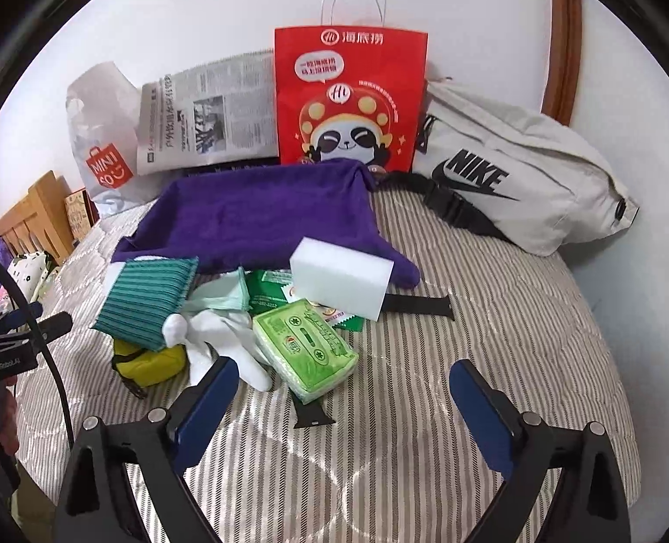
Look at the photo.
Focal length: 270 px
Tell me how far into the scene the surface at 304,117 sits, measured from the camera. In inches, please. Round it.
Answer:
It's roughly 15 in from the lens.
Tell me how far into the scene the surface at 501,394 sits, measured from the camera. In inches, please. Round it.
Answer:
It's roughly 3 in from the lens.
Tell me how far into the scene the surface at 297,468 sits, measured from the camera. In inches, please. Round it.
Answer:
It's roughly 6 in from the lens.
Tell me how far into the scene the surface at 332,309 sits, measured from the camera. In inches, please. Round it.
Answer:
It's roughly 10 in from the lens.
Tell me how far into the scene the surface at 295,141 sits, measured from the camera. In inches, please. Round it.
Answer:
It's roughly 16 in from the lens.
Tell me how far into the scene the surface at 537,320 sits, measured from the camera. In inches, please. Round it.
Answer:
It's roughly 9 in from the lens.
